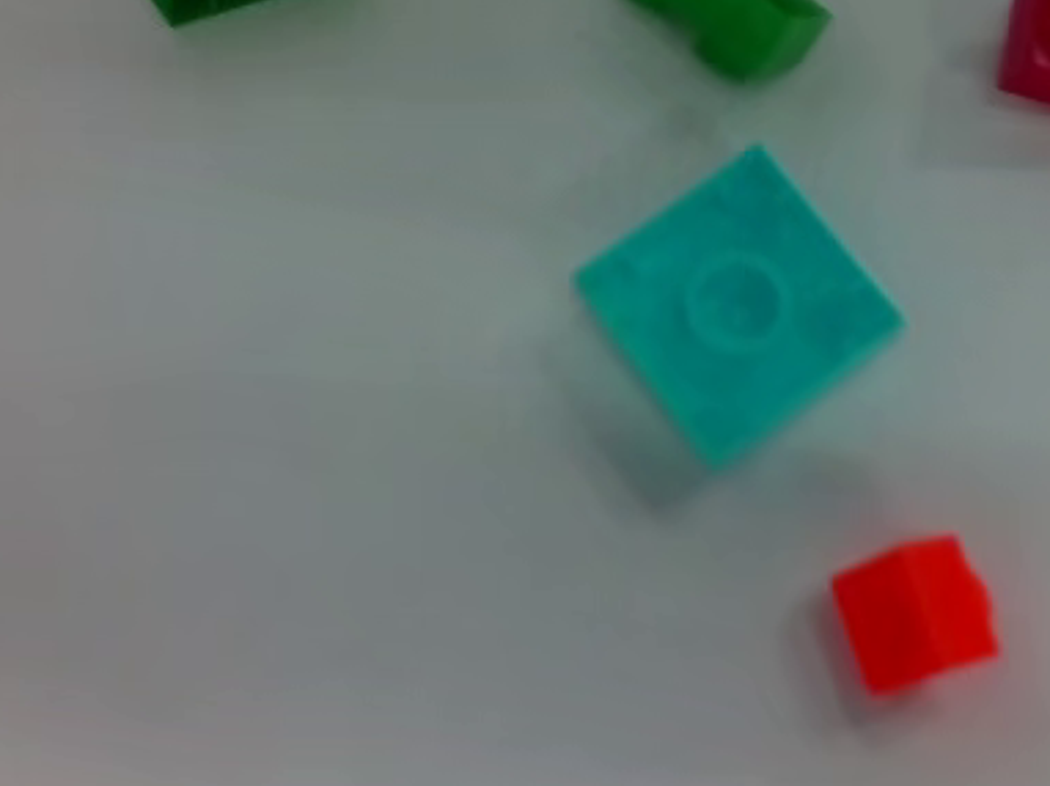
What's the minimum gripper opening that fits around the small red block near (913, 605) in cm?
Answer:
1.8 centimeters
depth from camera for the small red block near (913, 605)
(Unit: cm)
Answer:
20.5 centimeters
